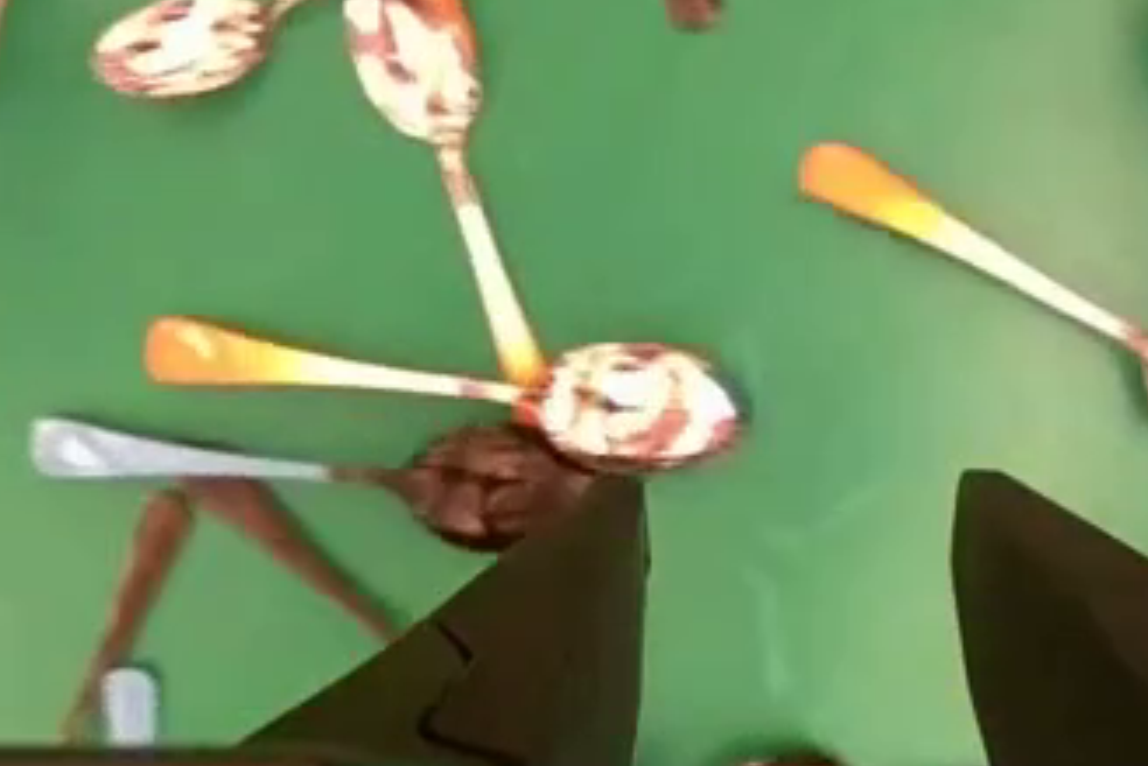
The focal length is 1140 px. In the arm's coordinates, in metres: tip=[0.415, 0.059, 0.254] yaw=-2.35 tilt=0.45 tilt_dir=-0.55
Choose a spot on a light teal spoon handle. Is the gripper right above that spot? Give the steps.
Light teal spoon handle: at (78, 449)
Spot straight below the gripper: (795, 449)
Offset right in the image ≈ -0.243 m
Offset up in the image ≈ -0.001 m
Image right, in the arm's axes = (cos(yaw), sin(yaw)) = (cos(-2.35), sin(-2.35)) = (-0.703, -0.711)
Image up, in the arm's axes = (-sin(yaw), cos(yaw)) = (0.711, -0.703)
Move = offset right × image right + offset up × image up = -0.243 × (-0.703, -0.711) + (-0.001) × (0.711, -0.703) = (0.170, 0.173) m
Target = tip + move = (0.415, 0.059) + (0.170, 0.173) = (0.585, 0.232) m
Distance to move = √(0.170² + 0.173²) = 0.243 m
Lined up (within 0.02 m)? 0.243 ≥ 0.02, so no
